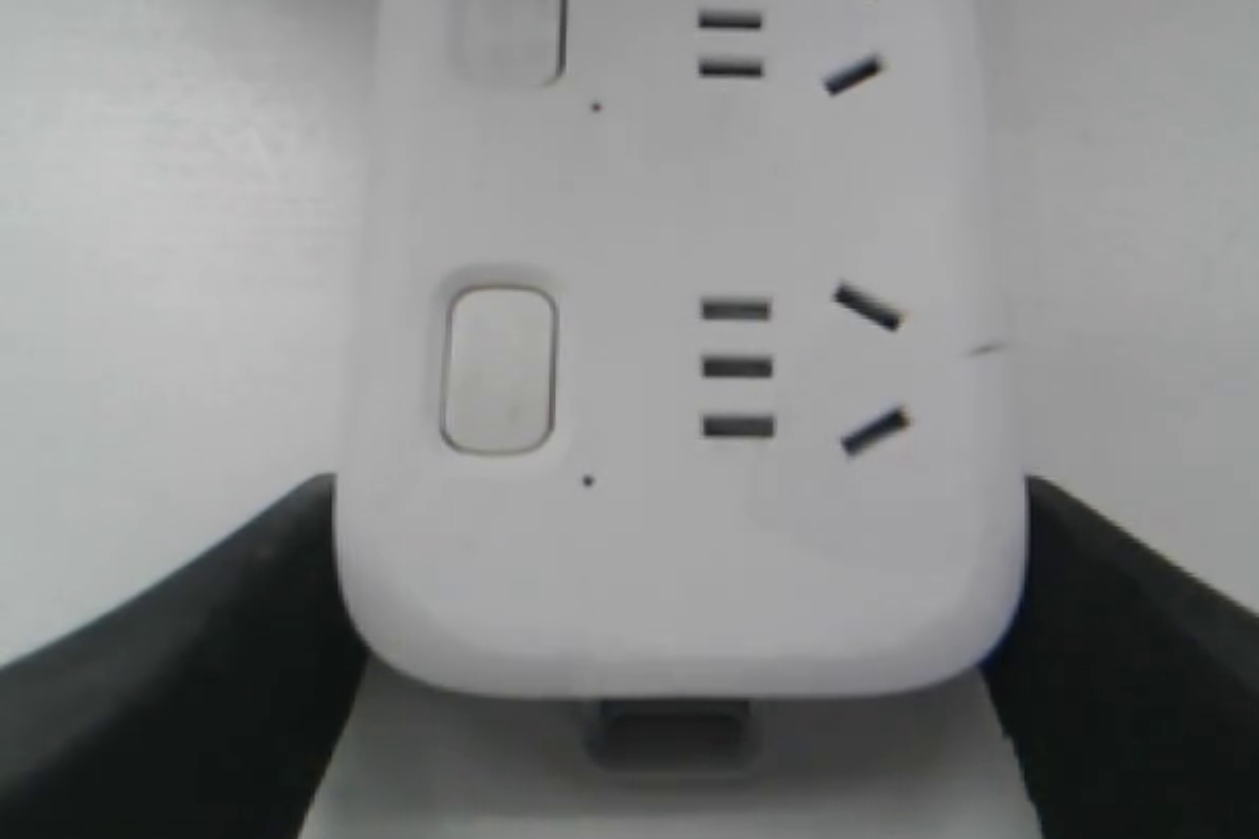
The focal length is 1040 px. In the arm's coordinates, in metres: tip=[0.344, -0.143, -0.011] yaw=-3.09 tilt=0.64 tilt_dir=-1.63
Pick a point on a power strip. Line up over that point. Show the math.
Power strip: pixel (677, 280)
Going straight down, the gripper lands at: (686, 594)
Error right in the picture: about -0.002 m
Error up in the picture: about 0.032 m
Picture right, in the arm's axes = (cos(yaw), sin(yaw)) = (cos(-3.09), sin(-3.09)) = (-0.999, -0.052)
Picture up, in the arm's axes = (-sin(yaw), cos(yaw)) = (0.052, -0.999)
Move = error right * picture right + error up * picture up = -0.002 * (-0.999, -0.052) + 0.032 * (0.052, -0.999) = (0.004, -0.032) m
Goal = tip + move = (0.344, -0.143) + (0.004, -0.032) = (0.348, -0.175) m
Length of the move = sqrt(0.004^2 + (-0.032)^2) = 0.032 m
Lined up to begin with (within 0.02 m)? 0.032 >= 0.02, so no
